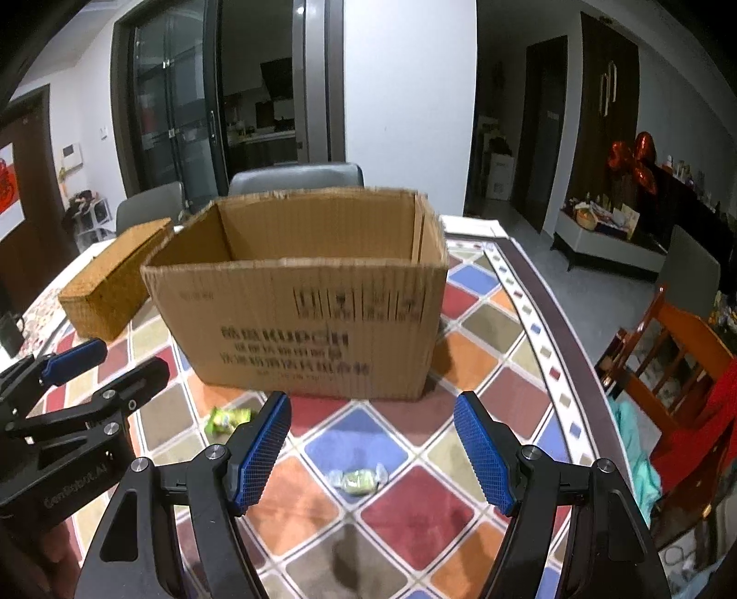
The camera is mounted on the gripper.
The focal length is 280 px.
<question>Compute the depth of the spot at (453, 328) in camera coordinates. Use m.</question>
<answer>It's 0.333 meters away.</answer>
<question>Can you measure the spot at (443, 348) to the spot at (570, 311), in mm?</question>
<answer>About 1674 millimeters, straight-line.</answer>
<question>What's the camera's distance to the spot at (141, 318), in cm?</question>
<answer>Close to 34.9 centimeters.</answer>
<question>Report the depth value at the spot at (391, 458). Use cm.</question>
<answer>21.6 centimeters or so.</answer>
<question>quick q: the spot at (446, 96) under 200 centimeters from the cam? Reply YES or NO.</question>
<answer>YES</answer>
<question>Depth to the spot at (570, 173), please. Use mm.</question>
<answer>Estimated at 1671 millimeters.</answer>
